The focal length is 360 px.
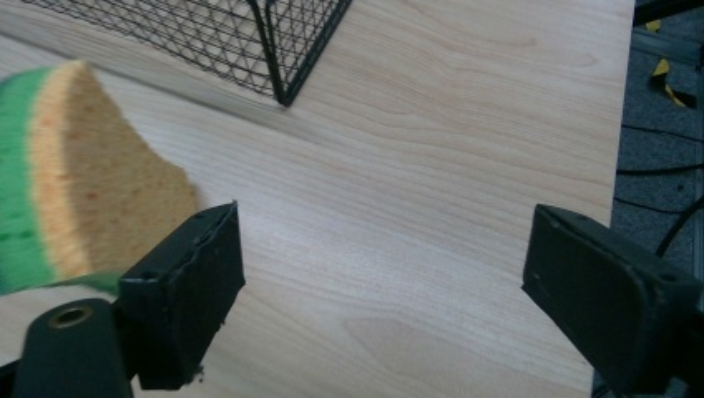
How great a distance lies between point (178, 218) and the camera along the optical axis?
16.6 cm

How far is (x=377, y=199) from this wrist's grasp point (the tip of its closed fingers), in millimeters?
91

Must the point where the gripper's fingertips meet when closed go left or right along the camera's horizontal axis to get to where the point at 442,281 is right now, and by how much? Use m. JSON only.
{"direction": "right", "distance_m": 0.038}

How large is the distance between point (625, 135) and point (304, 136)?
3.298ft

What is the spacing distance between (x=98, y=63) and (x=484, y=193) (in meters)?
0.260

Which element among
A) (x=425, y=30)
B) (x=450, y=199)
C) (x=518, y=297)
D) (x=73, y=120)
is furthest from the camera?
(x=425, y=30)

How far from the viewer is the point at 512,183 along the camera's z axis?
20.9 centimetres

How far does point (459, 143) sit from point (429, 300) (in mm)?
96

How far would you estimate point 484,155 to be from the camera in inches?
8.49

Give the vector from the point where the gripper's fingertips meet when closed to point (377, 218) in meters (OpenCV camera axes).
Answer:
(0.006, 0.004, 0.087)

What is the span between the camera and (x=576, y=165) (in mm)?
214

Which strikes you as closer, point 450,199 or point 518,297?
point 518,297

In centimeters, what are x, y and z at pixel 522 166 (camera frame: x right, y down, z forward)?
(10.1, -1.9, 21.3)

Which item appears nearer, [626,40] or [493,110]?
[493,110]

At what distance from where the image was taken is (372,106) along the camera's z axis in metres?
0.227

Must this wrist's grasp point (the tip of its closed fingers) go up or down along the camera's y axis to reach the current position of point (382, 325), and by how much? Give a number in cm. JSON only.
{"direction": "down", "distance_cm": 5.6}

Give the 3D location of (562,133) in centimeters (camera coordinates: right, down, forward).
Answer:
(13.1, -4.0, 22.3)

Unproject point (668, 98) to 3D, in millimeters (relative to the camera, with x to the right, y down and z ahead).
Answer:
(841, -266, 951)

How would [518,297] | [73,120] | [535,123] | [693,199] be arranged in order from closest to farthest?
[73,120], [518,297], [535,123], [693,199]

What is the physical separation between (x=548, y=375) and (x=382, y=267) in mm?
93

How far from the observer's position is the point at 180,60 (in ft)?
0.785

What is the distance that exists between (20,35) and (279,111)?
19.1 centimetres

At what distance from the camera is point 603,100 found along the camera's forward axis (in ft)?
0.766

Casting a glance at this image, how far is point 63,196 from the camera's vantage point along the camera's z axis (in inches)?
3.80

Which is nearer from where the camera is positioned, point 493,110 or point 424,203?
point 424,203

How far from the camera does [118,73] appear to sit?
234mm

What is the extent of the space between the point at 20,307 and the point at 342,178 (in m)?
0.176
